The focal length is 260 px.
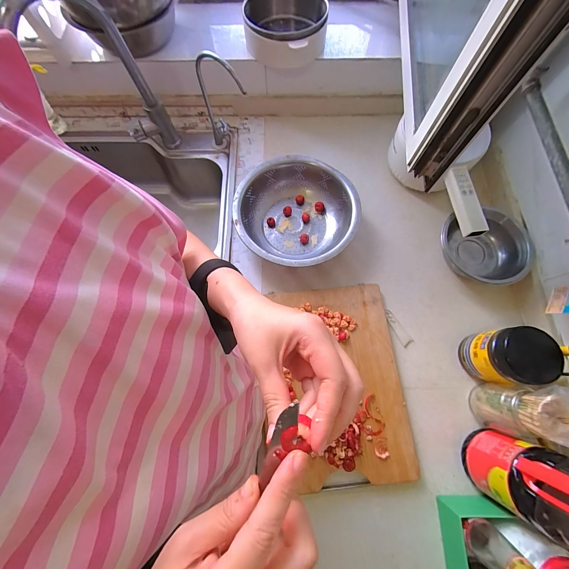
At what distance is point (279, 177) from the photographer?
0.636m

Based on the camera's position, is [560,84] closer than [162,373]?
No

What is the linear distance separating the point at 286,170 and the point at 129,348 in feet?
1.804

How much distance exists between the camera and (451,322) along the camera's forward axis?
578 millimetres

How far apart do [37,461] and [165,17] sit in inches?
33.35

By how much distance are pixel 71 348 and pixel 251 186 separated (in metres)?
0.518

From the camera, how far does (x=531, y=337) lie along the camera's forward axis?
17.41 inches

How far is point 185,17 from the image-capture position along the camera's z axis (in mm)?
675

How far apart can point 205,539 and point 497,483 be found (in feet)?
1.553

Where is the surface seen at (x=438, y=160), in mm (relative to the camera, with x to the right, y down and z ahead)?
(262, -211, 444)

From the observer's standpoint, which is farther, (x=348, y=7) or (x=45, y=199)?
(x=348, y=7)

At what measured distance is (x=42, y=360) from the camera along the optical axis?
0.507 feet

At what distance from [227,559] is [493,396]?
1.735 feet

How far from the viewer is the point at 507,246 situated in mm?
582

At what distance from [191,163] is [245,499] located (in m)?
0.781

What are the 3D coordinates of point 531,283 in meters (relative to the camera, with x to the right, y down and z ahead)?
(0.532, -0.002, 0.563)

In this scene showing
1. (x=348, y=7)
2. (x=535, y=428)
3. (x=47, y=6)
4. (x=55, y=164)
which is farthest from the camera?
(x=348, y=7)

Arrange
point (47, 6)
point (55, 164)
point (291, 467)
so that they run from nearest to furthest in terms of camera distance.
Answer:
1. point (291, 467)
2. point (55, 164)
3. point (47, 6)

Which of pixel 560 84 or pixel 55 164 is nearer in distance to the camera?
pixel 55 164

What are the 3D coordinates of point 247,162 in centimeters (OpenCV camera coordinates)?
(-10.0, -32.3, 69.3)

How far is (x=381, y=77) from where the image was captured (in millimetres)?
676

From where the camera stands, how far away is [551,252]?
541mm

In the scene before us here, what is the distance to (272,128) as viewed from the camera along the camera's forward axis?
0.746 metres
